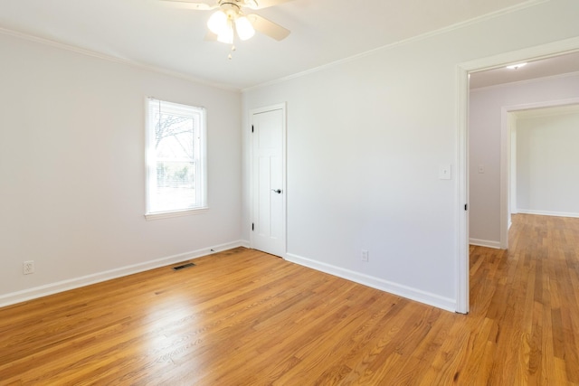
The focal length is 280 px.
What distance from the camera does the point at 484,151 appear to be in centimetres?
453

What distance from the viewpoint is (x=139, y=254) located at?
3.41 m

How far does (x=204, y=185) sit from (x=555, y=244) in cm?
558

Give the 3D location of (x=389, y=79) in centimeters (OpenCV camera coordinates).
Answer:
(101, -116, 280)

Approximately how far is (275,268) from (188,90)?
8.74 ft

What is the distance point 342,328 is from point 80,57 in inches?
144

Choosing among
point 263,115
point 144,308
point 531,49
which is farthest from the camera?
point 263,115

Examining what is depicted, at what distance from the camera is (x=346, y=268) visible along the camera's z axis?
3.23m

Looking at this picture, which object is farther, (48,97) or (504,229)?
(504,229)

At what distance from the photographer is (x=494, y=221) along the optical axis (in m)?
4.41

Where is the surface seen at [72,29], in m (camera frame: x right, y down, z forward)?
(-1.93, -1.46, 2.46)

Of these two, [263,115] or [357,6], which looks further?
[263,115]

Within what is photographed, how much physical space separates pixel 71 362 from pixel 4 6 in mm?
2673

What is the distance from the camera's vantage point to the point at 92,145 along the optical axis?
3.01 m

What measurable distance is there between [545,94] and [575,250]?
2.33 metres

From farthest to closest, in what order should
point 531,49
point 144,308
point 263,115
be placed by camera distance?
1. point 263,115
2. point 144,308
3. point 531,49

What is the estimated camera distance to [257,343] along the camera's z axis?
200cm

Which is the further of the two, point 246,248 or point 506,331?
point 246,248

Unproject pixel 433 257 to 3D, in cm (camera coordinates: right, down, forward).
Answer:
(135, 60, 259)

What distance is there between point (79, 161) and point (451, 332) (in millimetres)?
3831

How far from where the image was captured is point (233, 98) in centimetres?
435

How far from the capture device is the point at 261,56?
3.04m

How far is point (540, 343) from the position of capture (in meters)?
1.98
